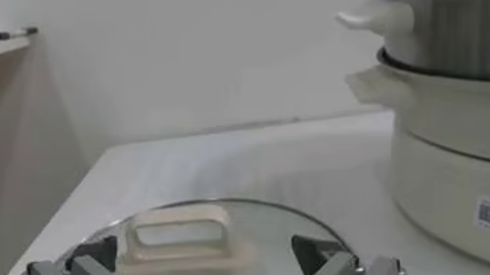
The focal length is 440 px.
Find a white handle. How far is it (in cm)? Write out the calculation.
Pixel: (383, 16)
Opposite edges: (337, 18), (413, 18)
Span in the image = 413 - 337 = 76 px
Real span ≈ 5.8 cm
Depth = focal length · real span / span in the image = 440 · 5.8 / 76 = 33.6 cm
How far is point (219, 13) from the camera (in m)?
0.677
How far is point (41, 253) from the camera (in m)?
0.457
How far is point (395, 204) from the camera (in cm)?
43.0
